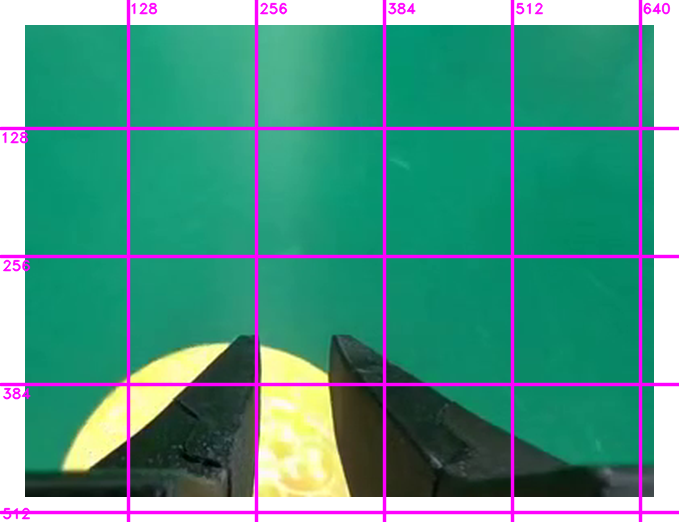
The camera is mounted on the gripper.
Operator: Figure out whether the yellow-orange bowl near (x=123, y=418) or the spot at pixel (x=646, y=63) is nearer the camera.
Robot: the yellow-orange bowl near (x=123, y=418)
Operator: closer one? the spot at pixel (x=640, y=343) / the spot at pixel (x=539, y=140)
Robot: the spot at pixel (x=640, y=343)
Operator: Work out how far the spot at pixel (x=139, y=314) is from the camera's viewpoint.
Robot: 253 millimetres
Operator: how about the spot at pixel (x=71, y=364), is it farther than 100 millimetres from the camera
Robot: yes
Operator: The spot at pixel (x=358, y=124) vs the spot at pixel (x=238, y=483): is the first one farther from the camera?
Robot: yes
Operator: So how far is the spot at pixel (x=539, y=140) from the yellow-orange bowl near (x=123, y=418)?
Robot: 245 millimetres
